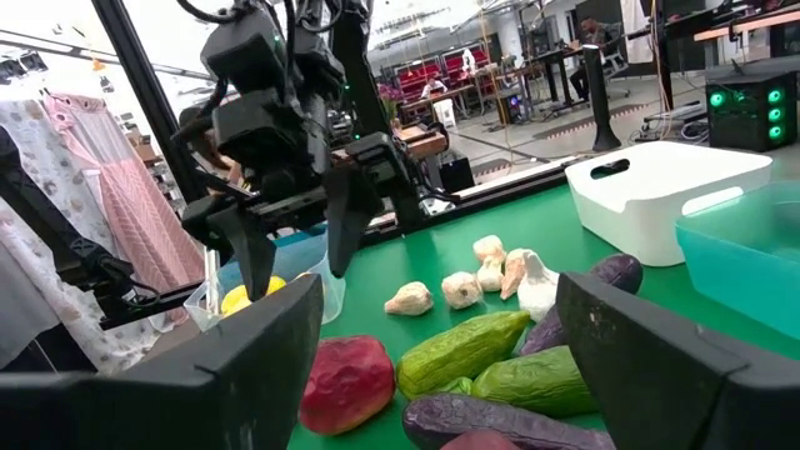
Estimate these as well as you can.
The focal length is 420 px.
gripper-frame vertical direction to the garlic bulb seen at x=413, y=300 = Down.
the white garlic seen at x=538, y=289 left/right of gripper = Right.
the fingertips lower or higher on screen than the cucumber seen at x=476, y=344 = Higher.
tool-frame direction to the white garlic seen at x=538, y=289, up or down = Down.
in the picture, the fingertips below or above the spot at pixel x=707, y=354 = Above.
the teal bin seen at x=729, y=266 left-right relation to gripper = Right.
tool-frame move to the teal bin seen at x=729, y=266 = Right: 24.4 cm, down: 8.9 cm, forward: 19.4 cm.
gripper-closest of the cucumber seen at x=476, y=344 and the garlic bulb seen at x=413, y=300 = The cucumber.
